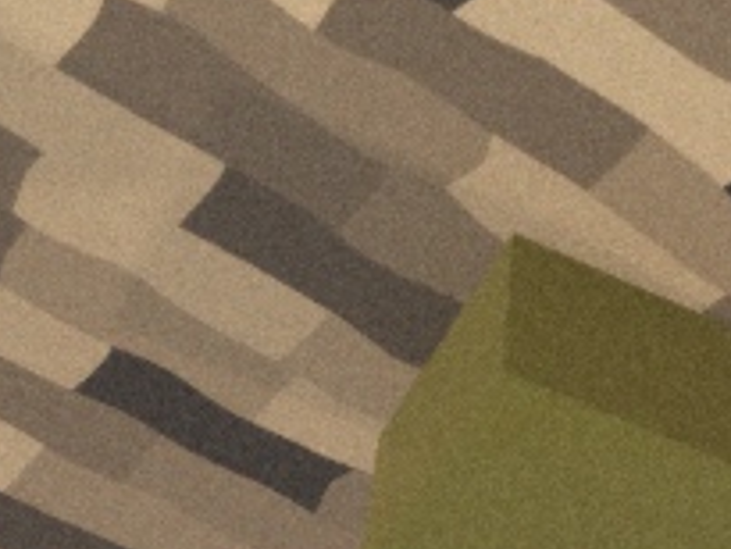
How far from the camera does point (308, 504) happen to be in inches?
8.54

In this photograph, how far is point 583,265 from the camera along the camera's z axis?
184 mm

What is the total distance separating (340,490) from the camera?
214 mm

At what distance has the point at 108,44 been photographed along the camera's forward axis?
0.174 metres

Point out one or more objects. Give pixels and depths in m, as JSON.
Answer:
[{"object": "block", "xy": [590, 465], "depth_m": 0.172}]
